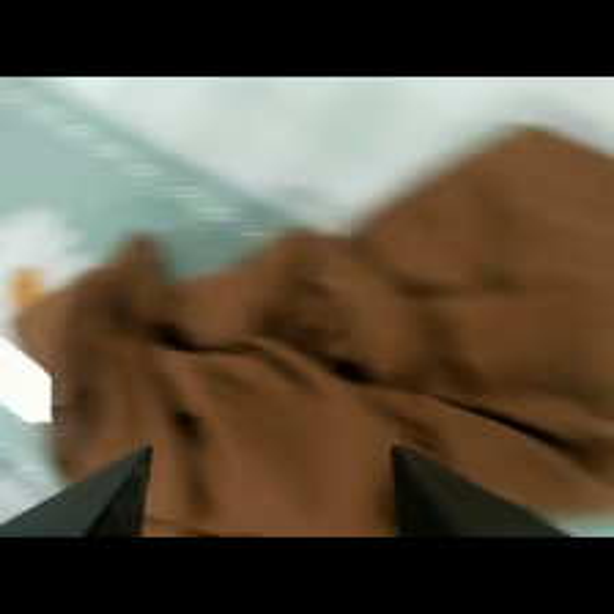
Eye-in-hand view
The range from the camera to the spot at (228, 313) is 368 mm.
From where the picture was taken, the spot at (522, 522) is about 139 mm away.
The depth of the spot at (459, 127) is 319 mm.
The spot at (593, 448) is at a depth of 306 mm.
A straight line from the spot at (322, 250) to the spot at (459, 127) would be 95 mm long.
